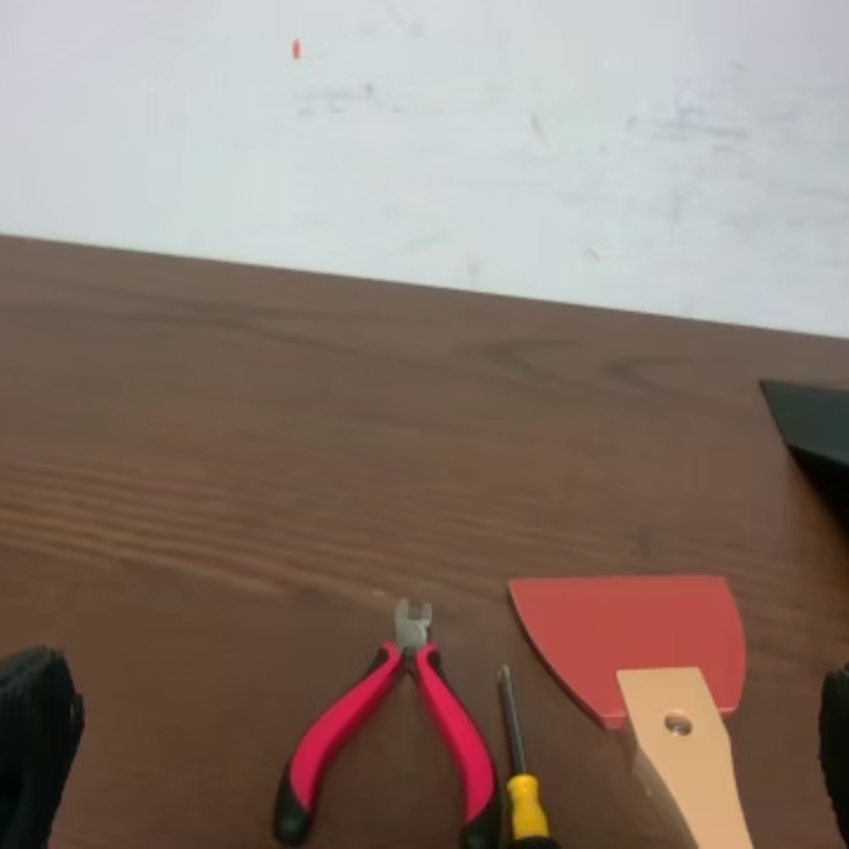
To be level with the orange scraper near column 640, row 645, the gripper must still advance 165 millimetres.
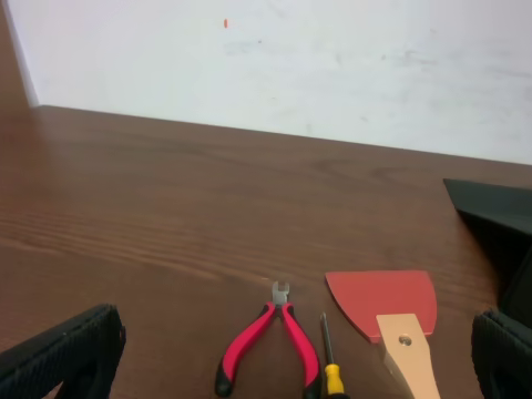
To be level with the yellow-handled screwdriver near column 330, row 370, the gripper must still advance 102 millimetres.
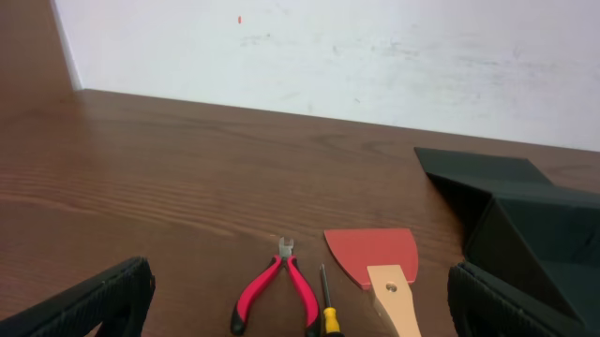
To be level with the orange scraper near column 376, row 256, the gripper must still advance 165 millimetres.
